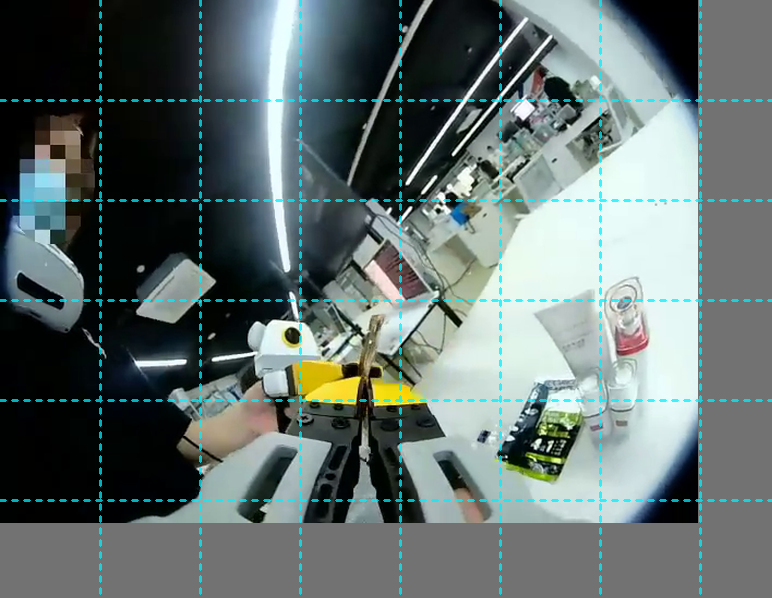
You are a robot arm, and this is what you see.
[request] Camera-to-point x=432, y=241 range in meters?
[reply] 3.85 m
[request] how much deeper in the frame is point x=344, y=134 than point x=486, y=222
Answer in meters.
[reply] 0.43 m
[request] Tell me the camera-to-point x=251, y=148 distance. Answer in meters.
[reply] 1.96 m
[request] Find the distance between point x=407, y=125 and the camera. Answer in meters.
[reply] 3.51 m
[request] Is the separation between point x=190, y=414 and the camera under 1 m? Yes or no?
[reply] no
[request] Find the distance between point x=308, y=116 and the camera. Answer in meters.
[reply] 2.18 m
